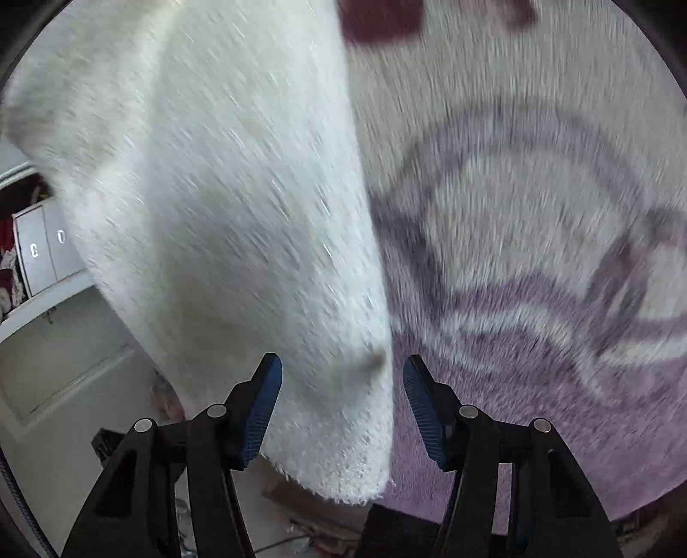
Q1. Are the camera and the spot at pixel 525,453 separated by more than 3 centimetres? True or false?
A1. True

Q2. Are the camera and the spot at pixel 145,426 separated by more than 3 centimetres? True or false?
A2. True

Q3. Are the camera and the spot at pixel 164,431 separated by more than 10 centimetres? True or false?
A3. False

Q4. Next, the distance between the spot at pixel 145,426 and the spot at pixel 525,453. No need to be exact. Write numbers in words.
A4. Eleven centimetres

